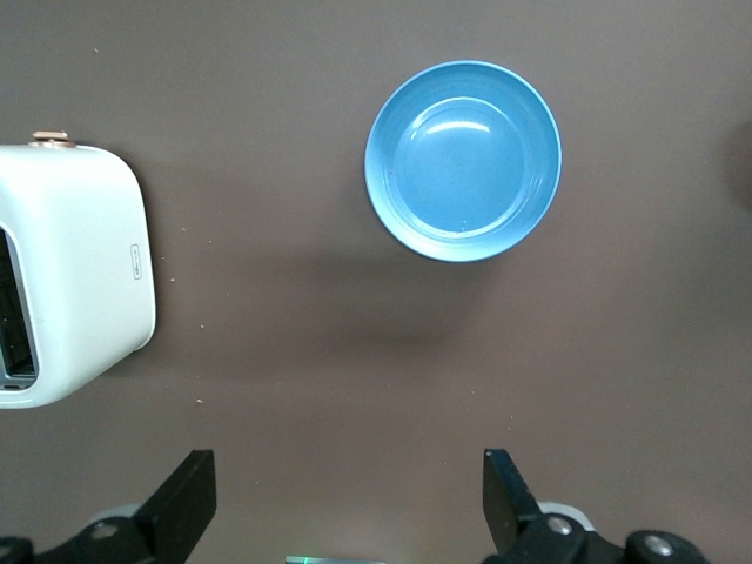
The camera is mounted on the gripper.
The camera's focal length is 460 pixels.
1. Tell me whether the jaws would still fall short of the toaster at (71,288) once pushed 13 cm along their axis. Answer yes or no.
Yes
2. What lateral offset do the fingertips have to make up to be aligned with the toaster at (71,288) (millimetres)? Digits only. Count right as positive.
-254
